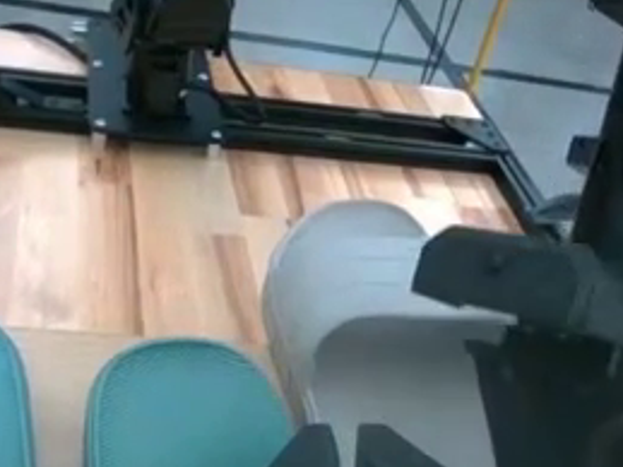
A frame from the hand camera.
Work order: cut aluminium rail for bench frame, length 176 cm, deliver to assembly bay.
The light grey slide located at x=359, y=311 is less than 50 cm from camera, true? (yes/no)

Yes

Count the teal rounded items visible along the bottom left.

two

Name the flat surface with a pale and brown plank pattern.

a wooden tabletop

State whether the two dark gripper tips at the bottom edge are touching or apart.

slightly apart

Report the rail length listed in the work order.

176 cm

